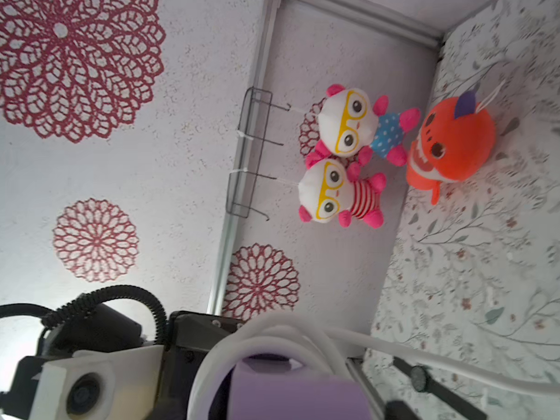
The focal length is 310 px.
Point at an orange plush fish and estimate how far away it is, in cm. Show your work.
Position in the image: (458, 133)
Edge pixels: (426, 118), (471, 175)
Apparent size = sqrt((471 - 426)^2 + (175 - 118)^2) = 73 px
Actual size ≈ 10.5 cm
Distance from the camera = focal length * actual size / apparent size = 310 * 10.5 / 73 = 44.6 cm
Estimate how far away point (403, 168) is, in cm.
69.8
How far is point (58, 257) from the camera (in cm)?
65.8
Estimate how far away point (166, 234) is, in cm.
68.3
